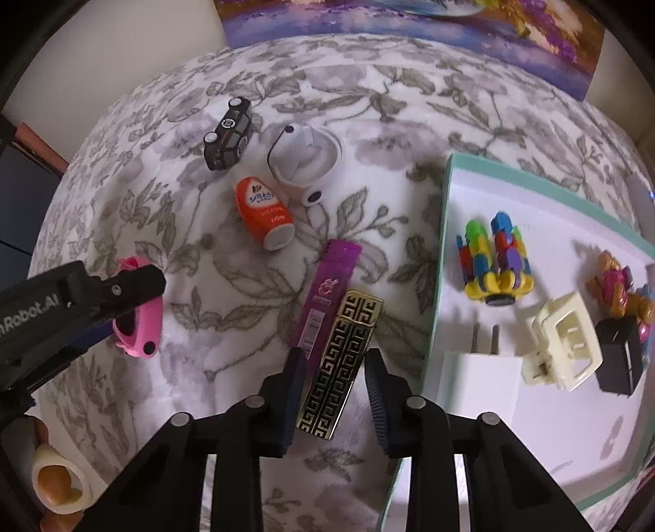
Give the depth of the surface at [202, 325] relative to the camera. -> 15.3 cm.
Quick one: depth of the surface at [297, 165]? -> Estimated at 16.5 cm.
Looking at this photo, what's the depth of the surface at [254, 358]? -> 14.3 cm.
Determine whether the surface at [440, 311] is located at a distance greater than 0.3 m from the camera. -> Nope
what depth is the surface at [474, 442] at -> Looks like 6.0 cm.
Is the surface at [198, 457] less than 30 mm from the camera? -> Nope
